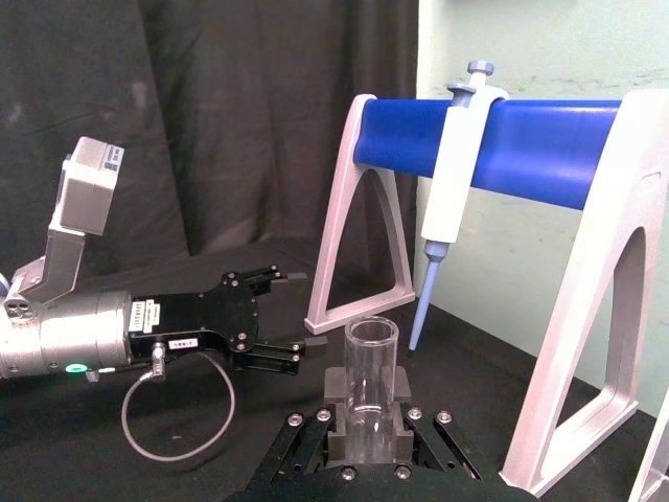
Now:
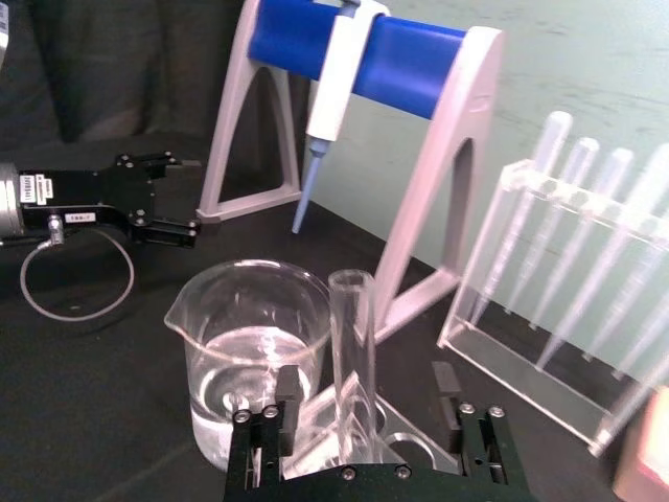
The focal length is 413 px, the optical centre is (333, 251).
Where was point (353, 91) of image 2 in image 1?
[472, 185]
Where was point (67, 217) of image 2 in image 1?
[171, 343]
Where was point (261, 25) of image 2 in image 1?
[366, 130]
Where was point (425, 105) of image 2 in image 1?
[569, 192]
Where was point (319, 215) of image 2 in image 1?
[436, 320]
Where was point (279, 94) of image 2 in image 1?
[387, 194]
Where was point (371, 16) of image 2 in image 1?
[489, 102]
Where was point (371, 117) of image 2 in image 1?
[486, 205]
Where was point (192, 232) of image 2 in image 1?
[296, 357]
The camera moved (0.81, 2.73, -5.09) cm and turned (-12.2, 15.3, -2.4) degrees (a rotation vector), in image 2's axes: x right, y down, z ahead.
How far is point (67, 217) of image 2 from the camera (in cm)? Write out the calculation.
In image 1: (171, 343)
Lens distortion: small
With the camera's turn undone = (171, 343) rotated by (12.2, -15.3, 2.4) degrees = (29, 250)
Parallax in x = 29 - 67 = -38 px
Pixels from centre = 29 - 333 = -304 px
Depth = (focal length * move right - pixels from centre * move ahead) / parallax = (413 * 0.81 - (-304) * (-5.09)) / (-38) = (334.53 - 1547.36) / (-38) = -1212.83 / (-38) = 31.9 cm
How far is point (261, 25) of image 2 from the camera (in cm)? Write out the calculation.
In image 1: (366, 130)
Lens distortion: small
With the camera's turn undone = (366, 130) rotated by (12.2, -15.3, 2.4) degrees = (260, 23)
Parallax in y = 23 - 25 = -2 px, too small to triangulate
Depth by eye: about 44.8 cm
